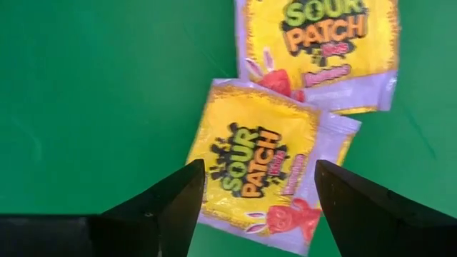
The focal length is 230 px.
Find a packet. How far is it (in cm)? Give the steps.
Location: (267, 134)
Edges: (238, 235), (288, 98)
Size in the image = sqrt((288 - 238)^2 + (235 - 98)^2) = 146 px
Physical size ≈ 8.1 cm
Distance from the camera = focal length * physical size / size in the image = 230 * 8.1 / 146 = 12.8 cm
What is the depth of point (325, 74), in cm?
11.5
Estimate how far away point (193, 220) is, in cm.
8.9
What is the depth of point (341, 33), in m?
0.111
